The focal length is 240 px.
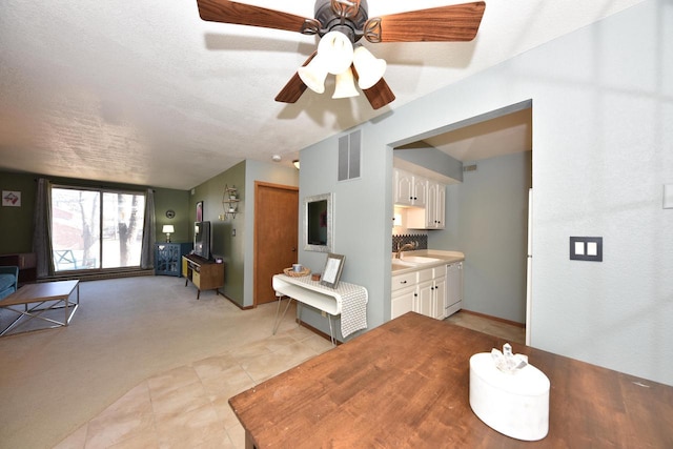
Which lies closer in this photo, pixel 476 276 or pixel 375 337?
pixel 375 337

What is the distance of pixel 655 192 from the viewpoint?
1.13 meters

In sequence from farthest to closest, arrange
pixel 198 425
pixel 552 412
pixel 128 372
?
pixel 128 372 → pixel 198 425 → pixel 552 412

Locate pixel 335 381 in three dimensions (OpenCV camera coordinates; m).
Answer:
(0.00, 0.52, 0.79)

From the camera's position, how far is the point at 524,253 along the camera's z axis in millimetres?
3203

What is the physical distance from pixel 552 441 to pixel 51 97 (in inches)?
143

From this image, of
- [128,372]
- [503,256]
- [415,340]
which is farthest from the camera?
[503,256]

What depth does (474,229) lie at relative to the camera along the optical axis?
12.1 ft

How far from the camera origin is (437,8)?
88cm

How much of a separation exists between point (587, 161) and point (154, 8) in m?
2.39

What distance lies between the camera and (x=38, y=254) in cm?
516

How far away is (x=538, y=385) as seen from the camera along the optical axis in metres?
0.59

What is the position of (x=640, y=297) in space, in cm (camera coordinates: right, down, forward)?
(147, 35, 115)

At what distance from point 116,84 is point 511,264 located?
185 inches

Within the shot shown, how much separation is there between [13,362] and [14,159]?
3.68m

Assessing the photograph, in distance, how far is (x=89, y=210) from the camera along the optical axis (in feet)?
19.2

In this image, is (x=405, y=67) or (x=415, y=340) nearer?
(x=415, y=340)

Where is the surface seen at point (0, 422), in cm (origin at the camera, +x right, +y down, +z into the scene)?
(-224, 132, 158)

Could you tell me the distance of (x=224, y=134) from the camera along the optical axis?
2.78 m

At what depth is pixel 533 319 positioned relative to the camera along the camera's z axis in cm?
142

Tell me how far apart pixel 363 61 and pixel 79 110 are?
112 inches

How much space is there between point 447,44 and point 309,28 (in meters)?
0.91
